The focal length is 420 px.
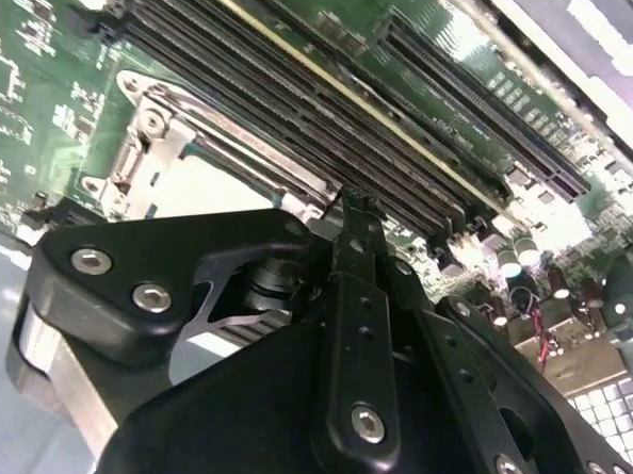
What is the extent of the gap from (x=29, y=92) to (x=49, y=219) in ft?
0.181

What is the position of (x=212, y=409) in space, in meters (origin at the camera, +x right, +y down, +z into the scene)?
(-0.015, 0.025, 0.061)

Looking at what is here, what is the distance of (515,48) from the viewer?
61 millimetres

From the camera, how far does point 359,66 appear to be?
0.441 ft

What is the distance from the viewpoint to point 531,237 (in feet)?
0.552

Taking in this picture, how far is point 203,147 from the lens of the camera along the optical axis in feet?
0.513

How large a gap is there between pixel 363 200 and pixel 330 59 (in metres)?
0.049

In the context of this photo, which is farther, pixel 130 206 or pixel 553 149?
pixel 130 206

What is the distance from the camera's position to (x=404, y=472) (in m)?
0.064

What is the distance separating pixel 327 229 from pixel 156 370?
0.236 feet

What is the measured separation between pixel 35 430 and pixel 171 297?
15.3 cm

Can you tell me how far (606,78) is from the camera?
62 millimetres

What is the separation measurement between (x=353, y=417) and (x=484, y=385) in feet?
0.109

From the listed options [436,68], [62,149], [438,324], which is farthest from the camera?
[62,149]

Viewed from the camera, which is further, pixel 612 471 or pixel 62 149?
pixel 62 149

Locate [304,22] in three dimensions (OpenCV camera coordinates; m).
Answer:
(-0.004, -0.065, 0.128)

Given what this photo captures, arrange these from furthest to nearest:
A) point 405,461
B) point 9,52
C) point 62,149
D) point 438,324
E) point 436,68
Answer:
point 62,149, point 9,52, point 436,68, point 438,324, point 405,461

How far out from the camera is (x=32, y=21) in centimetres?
14.0

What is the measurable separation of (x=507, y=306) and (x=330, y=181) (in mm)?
103

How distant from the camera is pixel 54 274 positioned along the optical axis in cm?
6.6

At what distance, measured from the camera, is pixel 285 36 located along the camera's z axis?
12.7cm

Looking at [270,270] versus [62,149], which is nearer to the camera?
[270,270]

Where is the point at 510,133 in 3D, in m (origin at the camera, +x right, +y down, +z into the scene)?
(0.061, -0.033, 0.131)
